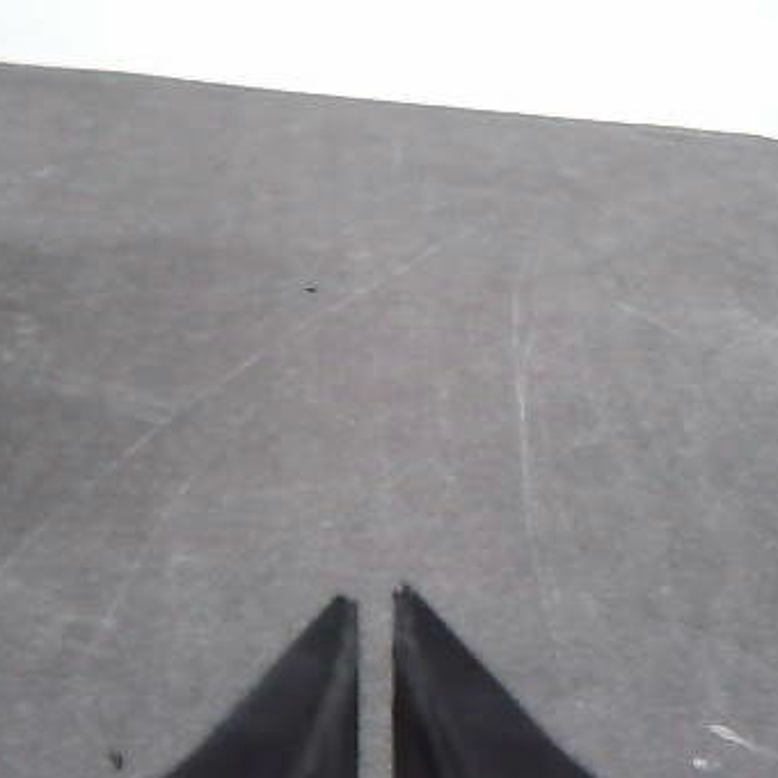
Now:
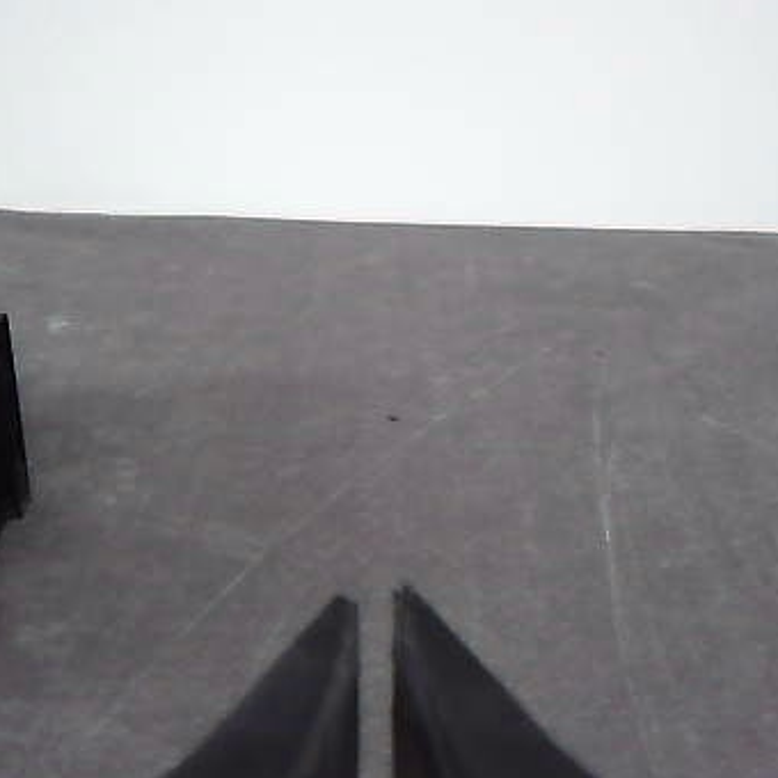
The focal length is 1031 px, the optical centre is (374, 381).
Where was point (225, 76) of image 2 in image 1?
out of view
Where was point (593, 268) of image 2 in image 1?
[522, 153]
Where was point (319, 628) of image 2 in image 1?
on the gripper
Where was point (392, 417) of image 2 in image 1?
[309, 288]
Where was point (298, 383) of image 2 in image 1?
[214, 249]
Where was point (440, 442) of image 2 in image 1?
[358, 316]
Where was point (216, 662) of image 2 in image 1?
[117, 521]
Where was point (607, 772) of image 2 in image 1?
[508, 637]
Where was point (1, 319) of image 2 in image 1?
out of view
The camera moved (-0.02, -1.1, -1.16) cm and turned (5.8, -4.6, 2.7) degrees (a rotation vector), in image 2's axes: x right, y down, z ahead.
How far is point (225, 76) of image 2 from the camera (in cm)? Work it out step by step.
Same point in image 1: out of view, so can't triangulate
Estimated depth ≈ 70.0 cm
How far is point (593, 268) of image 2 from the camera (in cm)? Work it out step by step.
Same point in image 1: (522, 153)
Lens distortion: small
Corrected for the turn = (522, 153) rotated by (-5.8, 4.6, -2.7) degrees = (596, 249)
Parallax in y = 249 − 268 = -19 px
Pixels from centre = 249 − 381 = -132 px
Depth = (focal length × move down − pixels from centre × move ahead) / parallax = (1031 × (-1.1) − (-132) × (-1.16)) / (-19) = (-1134.1 − 153.12) / (-19) = -1287.22 / (-19) = 67.7 cm
